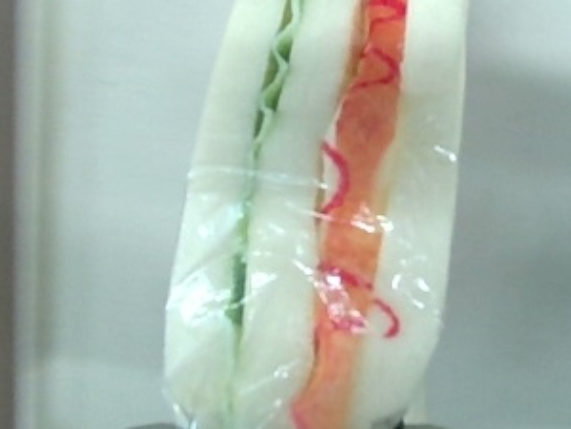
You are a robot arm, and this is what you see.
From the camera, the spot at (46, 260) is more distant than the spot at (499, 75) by 0.05 m.
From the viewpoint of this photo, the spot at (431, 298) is 0.12 m away.
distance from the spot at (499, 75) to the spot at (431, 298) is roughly 0.13 m
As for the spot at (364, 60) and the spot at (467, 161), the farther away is the spot at (467, 161).
